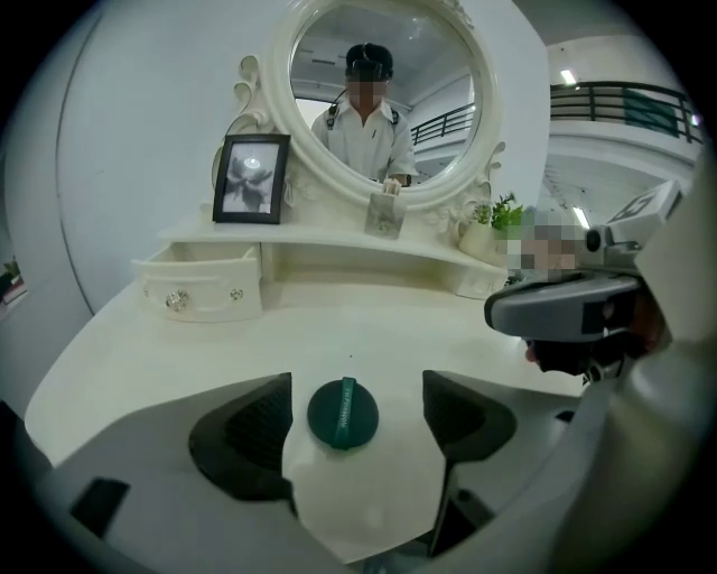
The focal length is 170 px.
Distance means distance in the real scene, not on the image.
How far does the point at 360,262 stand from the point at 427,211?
0.649ft

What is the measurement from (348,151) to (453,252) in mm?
746

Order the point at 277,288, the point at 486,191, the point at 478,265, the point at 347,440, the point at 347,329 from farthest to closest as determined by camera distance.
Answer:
1. the point at 486,191
2. the point at 478,265
3. the point at 277,288
4. the point at 347,329
5. the point at 347,440

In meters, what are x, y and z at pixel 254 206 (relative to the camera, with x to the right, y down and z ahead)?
(-0.167, -0.130, 0.230)

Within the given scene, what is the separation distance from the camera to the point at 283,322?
195mm

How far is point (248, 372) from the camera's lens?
0.13 meters

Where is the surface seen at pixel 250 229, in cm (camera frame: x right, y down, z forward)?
(-15.8, -8.6, 21.4)

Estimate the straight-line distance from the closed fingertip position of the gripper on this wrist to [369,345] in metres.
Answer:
0.08

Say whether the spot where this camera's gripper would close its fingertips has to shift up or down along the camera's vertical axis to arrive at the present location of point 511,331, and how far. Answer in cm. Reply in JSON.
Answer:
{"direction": "up", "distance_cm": 2.6}

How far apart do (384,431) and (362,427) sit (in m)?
0.03

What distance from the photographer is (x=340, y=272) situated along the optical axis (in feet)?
1.15

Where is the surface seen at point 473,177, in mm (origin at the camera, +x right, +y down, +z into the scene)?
(279, -271, 323)

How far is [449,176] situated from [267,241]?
40.8cm

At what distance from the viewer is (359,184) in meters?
0.29

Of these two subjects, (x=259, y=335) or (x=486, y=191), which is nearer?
(x=259, y=335)

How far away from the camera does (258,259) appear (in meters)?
0.22

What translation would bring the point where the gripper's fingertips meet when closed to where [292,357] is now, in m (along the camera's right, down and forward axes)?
(-0.074, 0.015, 0.045)

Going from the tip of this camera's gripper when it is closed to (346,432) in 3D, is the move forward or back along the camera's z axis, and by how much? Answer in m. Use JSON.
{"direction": "back", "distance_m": 0.025}

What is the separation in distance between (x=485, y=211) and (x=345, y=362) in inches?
16.53

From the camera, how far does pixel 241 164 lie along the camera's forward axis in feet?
0.67

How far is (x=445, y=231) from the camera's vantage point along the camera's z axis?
0.39 metres

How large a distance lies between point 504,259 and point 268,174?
0.51 m

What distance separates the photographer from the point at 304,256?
1.142 ft

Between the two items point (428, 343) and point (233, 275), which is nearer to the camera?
point (233, 275)

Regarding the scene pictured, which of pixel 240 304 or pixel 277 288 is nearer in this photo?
pixel 240 304

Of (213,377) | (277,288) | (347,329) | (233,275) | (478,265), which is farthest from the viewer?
(478,265)

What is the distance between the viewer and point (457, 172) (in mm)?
320
